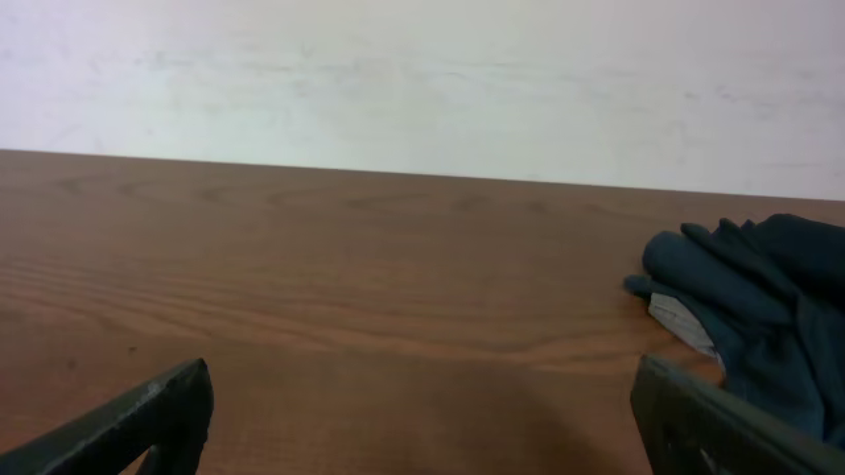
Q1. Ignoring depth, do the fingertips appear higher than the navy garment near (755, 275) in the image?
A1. No.

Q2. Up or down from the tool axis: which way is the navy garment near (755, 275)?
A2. Down.

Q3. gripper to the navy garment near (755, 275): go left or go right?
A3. Right.

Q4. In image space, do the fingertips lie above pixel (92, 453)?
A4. Yes.

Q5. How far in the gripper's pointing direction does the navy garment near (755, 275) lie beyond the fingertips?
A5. Around 226 millimetres.

